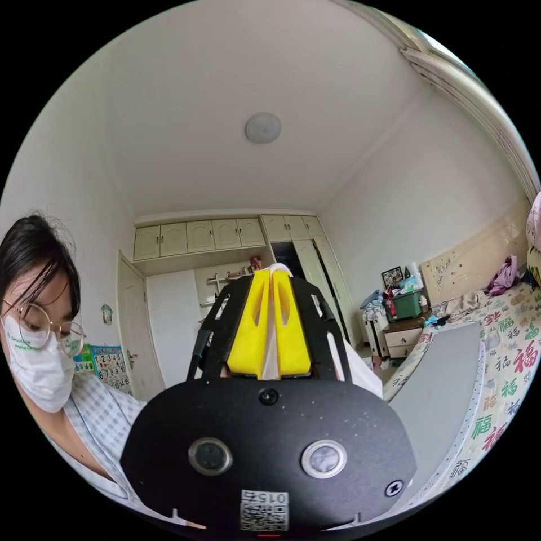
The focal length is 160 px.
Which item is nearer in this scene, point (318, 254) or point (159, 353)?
point (159, 353)

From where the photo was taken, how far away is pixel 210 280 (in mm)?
2697

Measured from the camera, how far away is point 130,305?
1557 millimetres

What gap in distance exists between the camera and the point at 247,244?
248.8 centimetres

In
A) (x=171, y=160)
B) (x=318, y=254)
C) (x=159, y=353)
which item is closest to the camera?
(x=171, y=160)

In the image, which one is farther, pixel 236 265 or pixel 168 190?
pixel 236 265

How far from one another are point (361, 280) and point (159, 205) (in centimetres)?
338.5

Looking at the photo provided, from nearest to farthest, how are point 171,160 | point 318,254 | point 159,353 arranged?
point 171,160 < point 159,353 < point 318,254

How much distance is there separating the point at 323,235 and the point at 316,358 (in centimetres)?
333.3

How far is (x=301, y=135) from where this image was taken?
4.575 feet

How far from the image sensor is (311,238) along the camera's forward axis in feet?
9.72

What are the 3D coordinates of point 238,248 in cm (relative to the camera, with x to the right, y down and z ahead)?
(-54.4, -43.2, 241.7)

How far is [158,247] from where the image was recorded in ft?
6.27

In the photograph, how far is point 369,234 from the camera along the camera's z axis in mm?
2215

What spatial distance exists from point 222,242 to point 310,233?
66.23 inches

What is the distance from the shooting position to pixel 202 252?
218.0 cm

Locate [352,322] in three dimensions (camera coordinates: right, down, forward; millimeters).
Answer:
(1449, 827, 2627)

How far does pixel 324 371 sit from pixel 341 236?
3093mm

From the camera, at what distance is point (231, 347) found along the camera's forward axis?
2.64 inches

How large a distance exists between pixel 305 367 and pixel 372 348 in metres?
2.50

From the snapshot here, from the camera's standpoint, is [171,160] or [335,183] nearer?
[171,160]

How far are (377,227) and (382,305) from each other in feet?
3.76

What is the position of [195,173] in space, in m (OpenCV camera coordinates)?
(-0.921, -1.230, 1.538)
